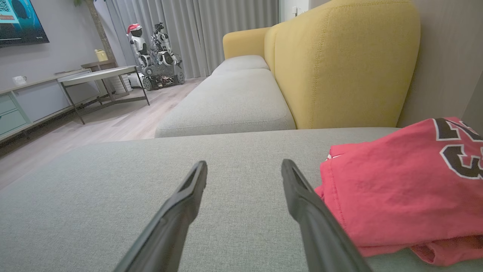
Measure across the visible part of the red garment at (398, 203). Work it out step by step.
Actual span ≈ 14.1 cm
Edge pixels: (398, 130), (398, 250)
Apparent span = 250 - 130 = 120 px
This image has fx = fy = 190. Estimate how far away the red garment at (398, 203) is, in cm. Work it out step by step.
Distance from the camera = focal length · actual span / apparent span = 190 · 14.1 / 120 = 22.3 cm
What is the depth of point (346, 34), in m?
0.471
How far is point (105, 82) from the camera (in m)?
2.654
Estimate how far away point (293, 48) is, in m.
0.741
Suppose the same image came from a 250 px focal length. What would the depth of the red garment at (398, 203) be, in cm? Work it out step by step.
Distance from the camera = focal length · actual span / apparent span = 250 · 14.1 / 120 = 29.4 cm
